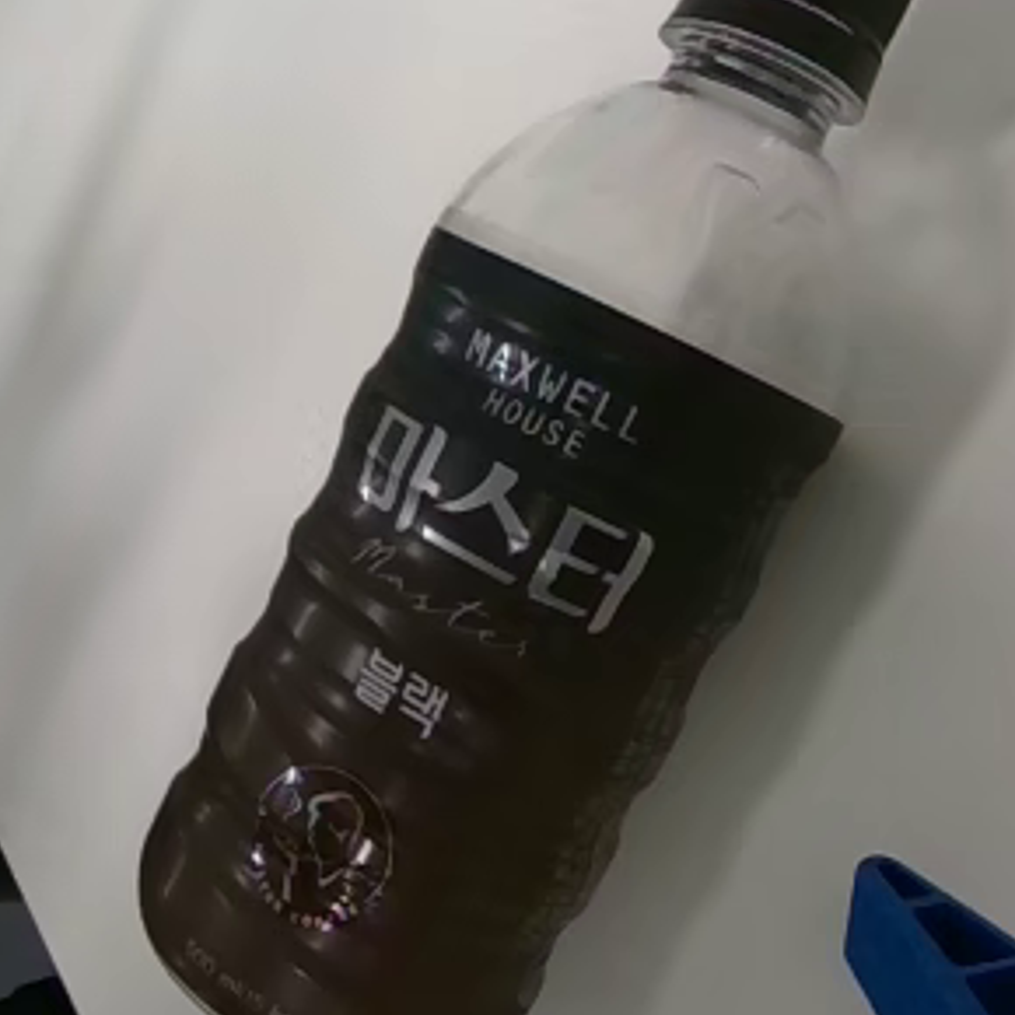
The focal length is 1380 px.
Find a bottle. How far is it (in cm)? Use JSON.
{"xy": [596, 400], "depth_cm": 18.4}
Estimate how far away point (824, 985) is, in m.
0.196
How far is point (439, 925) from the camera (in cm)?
19.9
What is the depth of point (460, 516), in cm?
19.0
